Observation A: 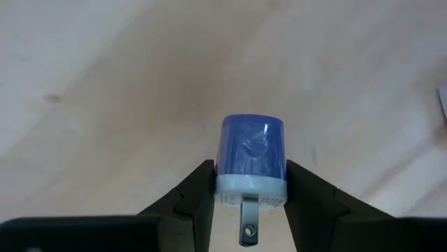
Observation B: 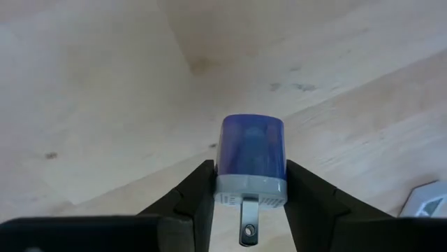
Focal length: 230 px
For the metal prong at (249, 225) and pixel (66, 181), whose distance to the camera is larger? pixel (66, 181)
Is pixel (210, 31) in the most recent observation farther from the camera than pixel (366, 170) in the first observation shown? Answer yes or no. no
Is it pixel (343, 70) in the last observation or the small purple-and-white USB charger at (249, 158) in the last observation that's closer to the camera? small purple-and-white USB charger at (249, 158) in the last observation
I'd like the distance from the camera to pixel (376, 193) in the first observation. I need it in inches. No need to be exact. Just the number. 6
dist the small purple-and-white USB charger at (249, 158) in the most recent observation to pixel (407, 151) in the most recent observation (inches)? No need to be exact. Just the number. 7
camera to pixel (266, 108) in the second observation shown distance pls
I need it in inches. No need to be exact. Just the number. 5
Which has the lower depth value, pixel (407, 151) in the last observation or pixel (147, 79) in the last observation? pixel (147, 79) in the last observation
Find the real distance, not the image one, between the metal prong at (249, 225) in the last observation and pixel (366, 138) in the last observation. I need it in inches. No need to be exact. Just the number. 5
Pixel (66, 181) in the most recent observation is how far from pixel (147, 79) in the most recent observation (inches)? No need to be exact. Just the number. 3
